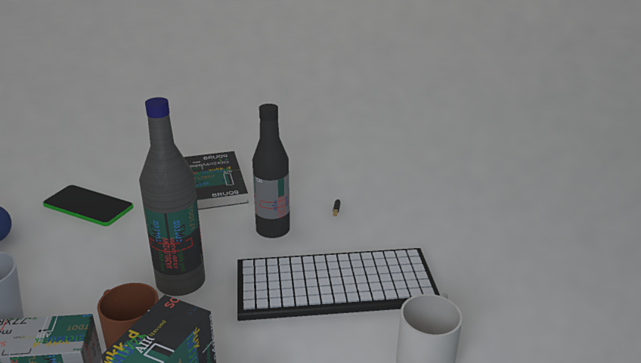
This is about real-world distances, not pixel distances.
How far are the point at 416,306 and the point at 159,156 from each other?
1.304 feet

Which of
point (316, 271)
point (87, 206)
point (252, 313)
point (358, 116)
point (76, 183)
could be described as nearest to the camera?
point (252, 313)

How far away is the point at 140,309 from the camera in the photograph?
2.697 ft

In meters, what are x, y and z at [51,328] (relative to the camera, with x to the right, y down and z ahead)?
(-0.335, 0.183, 0.775)

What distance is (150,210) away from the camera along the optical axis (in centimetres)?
87.0

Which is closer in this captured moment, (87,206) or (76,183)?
(87,206)

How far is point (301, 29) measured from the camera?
2.10 metres

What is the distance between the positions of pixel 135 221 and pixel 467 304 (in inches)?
23.21

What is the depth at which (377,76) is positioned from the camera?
1734 mm

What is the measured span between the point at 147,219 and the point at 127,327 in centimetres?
18.6

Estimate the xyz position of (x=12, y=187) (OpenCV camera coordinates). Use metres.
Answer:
(-0.597, 0.011, 1.209)

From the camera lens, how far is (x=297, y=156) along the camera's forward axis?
1.32m

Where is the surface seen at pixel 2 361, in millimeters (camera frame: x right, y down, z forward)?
(-376, 213, 738)

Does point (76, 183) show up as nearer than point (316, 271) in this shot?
No

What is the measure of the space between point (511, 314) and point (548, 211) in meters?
0.31

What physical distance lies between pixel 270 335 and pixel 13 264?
0.36m

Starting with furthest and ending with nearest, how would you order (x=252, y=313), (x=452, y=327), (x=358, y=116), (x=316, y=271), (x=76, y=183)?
(x=358, y=116), (x=76, y=183), (x=316, y=271), (x=252, y=313), (x=452, y=327)

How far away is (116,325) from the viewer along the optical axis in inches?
29.23

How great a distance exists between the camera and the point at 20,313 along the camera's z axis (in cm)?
86.5

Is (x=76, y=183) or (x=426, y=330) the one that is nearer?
(x=426, y=330)

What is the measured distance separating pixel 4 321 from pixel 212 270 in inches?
12.22

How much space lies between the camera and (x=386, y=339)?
2.848 ft

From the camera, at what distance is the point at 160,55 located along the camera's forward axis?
186.3 cm
